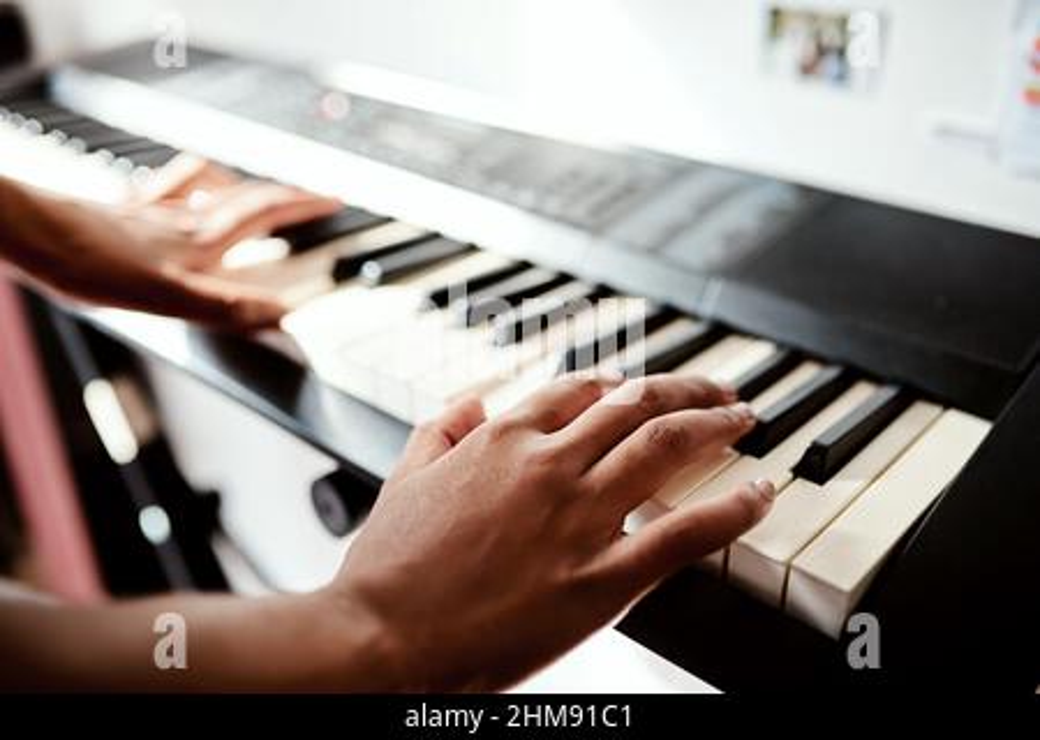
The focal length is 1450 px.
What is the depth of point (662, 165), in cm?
88.8
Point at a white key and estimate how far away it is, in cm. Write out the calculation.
Position in the image: (877, 523)
Edges: (796, 616), (971, 417)
Apparent size = √((971 − 796)² + (616 − 417)²) = 265 px
Actual size ≈ 11.1 cm
Depth = focal length × actual size ÷ apparent size = 1450 × 11.1 ÷ 265 = 60.7 cm
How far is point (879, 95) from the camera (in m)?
0.814
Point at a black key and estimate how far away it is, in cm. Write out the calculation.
Position in the image: (331, 227)
Edges: (276, 234), (387, 216)
Apparent size = √((387 − 276)² + (234 − 216)²) = 112 px
Actual size ≈ 7.0 cm
Depth = focal length × actual size ÷ apparent size = 1450 × 7.0 ÷ 112 = 90.6 cm
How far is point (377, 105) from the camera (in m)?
1.035
